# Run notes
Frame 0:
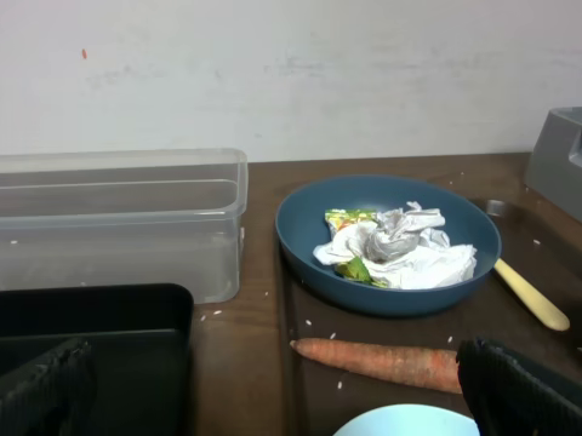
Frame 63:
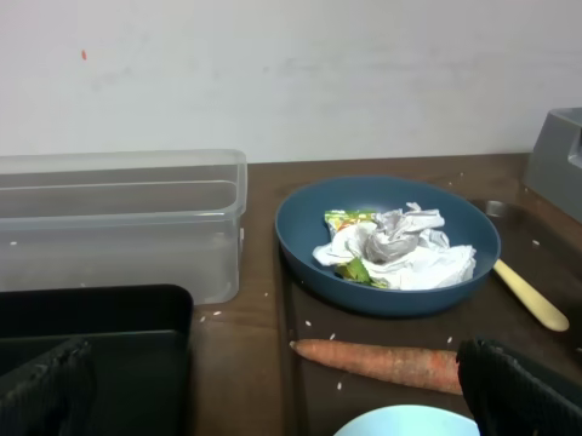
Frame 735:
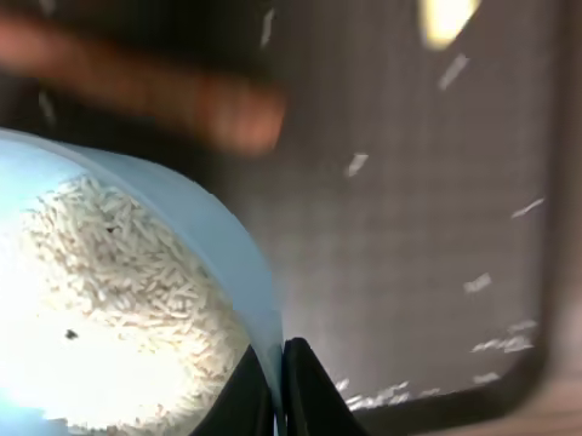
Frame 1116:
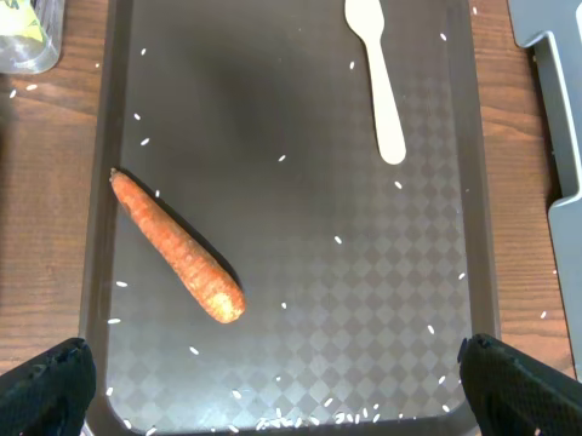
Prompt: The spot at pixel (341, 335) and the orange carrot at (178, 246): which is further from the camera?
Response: spot at pixel (341, 335)

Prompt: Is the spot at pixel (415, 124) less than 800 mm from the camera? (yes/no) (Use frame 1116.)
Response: yes

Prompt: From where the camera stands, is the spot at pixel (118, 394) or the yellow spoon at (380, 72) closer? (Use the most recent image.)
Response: spot at pixel (118, 394)

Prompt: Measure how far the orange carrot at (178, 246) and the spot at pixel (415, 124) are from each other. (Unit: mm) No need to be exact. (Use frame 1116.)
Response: 220

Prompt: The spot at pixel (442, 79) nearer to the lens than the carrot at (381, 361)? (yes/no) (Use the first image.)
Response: no

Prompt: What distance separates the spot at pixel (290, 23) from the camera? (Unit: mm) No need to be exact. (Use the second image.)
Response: 528

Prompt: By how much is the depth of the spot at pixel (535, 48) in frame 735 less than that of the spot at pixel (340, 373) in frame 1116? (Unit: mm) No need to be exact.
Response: 72

